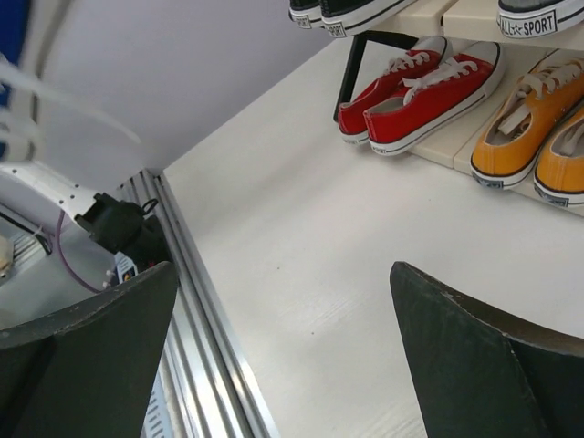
How far forward must the end effector still travel before its fingertips draw even with the black shoe seen at (524, 18)? Answer: 20 cm.
Tell me whether the black shoe seen at (524, 18) is left or right of the end effector. Answer: Right.
